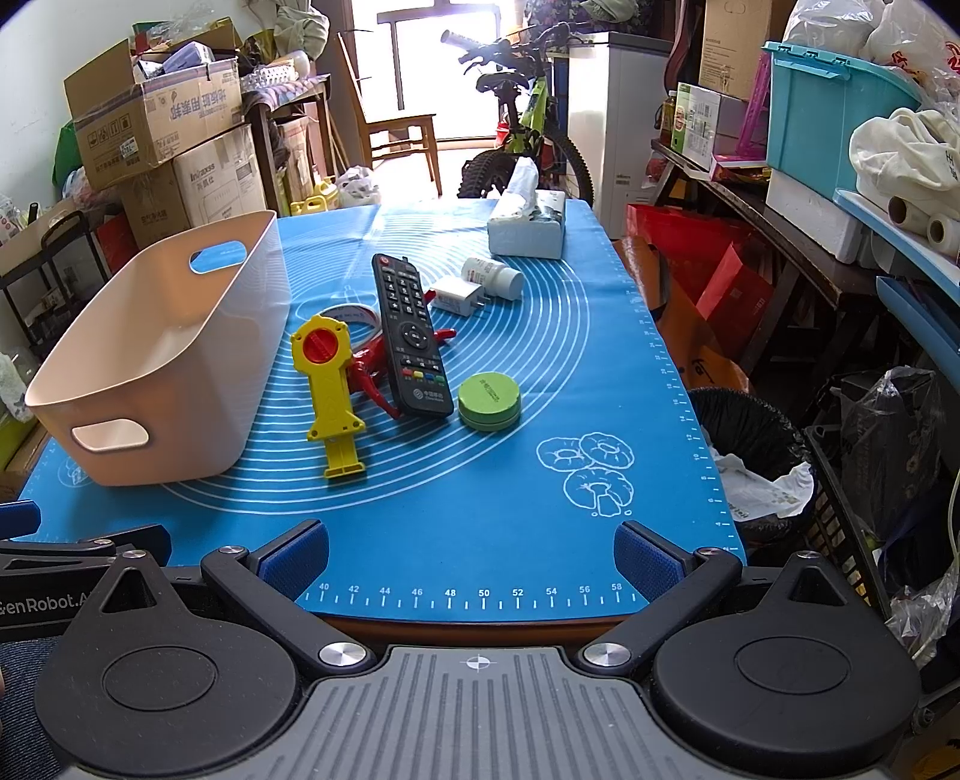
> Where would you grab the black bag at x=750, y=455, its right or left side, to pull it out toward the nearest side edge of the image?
right
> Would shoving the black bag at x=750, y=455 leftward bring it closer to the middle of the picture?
yes
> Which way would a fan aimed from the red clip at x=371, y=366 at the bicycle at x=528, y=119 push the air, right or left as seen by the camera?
right
